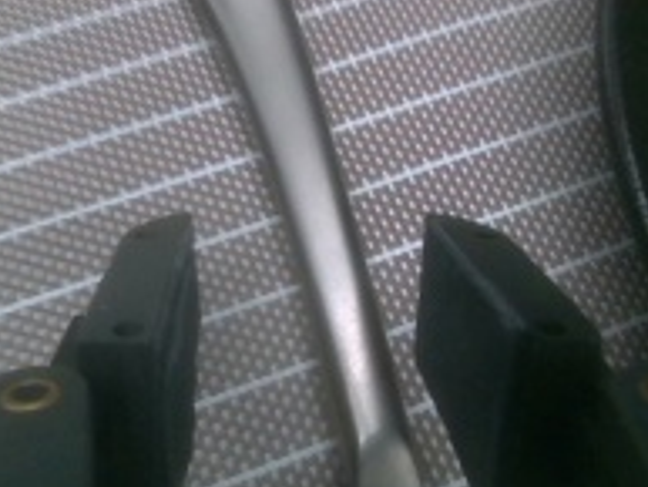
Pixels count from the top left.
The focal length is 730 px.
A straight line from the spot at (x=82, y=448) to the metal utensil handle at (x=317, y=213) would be 7 centimeters long.
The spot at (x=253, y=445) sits 11 centimeters from the camera.
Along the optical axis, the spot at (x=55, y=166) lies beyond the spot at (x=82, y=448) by 6 centimeters.
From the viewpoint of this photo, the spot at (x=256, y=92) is 13 centimeters away.
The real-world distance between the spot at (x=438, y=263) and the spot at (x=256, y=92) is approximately 5 centimeters.
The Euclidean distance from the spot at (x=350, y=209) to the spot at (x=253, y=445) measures 4 centimeters.
